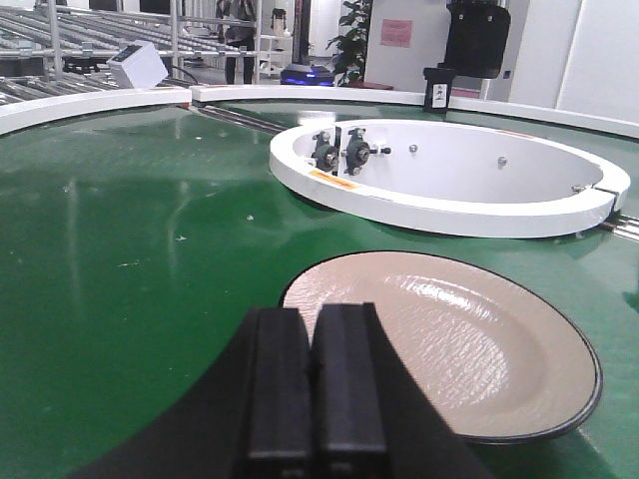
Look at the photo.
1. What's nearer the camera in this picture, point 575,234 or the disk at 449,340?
Closer: the disk at 449,340
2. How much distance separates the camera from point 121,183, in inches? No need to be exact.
I'd estimate 28 in.
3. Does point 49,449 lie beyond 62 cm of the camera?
No.
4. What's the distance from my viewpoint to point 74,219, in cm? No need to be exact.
57 cm.
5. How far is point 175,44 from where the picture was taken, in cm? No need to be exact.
It's 211 cm away.
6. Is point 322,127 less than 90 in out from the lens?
Yes.
